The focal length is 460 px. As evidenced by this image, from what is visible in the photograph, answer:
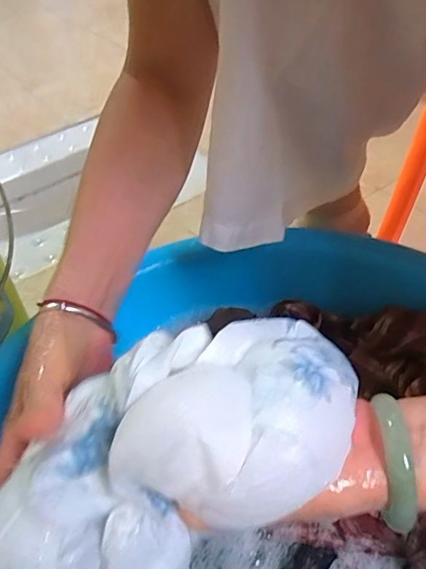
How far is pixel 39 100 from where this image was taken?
1199 mm

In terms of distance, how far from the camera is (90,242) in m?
0.33

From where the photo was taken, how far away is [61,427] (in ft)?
0.79

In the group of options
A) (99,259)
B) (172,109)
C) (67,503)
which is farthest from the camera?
(172,109)

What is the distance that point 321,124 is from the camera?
0.37 meters

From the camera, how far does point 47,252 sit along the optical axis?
80.3 cm

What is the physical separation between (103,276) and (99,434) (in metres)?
0.14

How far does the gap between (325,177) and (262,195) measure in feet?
0.38

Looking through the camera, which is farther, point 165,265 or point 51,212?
point 51,212

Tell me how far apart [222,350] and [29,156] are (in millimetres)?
931

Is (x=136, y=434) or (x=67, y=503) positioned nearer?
(x=136, y=434)

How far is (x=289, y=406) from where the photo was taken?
18.7cm

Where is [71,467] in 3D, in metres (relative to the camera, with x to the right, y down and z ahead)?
(-0.069, 0.089, 0.220)

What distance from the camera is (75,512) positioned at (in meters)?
0.22

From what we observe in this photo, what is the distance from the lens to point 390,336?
410mm

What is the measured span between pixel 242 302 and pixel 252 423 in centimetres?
30.6

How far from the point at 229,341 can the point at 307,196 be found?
28.4 cm

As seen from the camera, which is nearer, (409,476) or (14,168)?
(409,476)

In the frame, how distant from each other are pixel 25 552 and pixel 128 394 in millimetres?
87

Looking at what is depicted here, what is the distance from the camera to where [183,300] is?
0.48 meters

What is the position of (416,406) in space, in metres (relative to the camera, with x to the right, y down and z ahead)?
(0.104, 0.062, 0.232)

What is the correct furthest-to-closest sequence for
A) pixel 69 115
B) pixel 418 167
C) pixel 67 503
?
pixel 69 115
pixel 418 167
pixel 67 503

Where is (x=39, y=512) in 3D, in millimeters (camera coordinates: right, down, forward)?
(-82, 107, 210)
